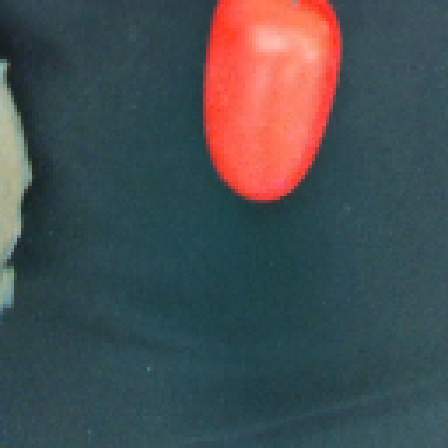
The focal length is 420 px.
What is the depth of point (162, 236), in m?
0.208
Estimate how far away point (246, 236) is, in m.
0.208
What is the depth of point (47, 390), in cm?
24.2
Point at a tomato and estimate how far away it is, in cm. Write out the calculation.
Location: (271, 96)
Endpoints: (204, 101), (330, 101)
Span in pixels = 330 - 204 = 126 px
Physical span ~ 4.5 cm
Depth = focal length * physical span / span in pixels = 420 * 4.5 / 126 = 15.0 cm
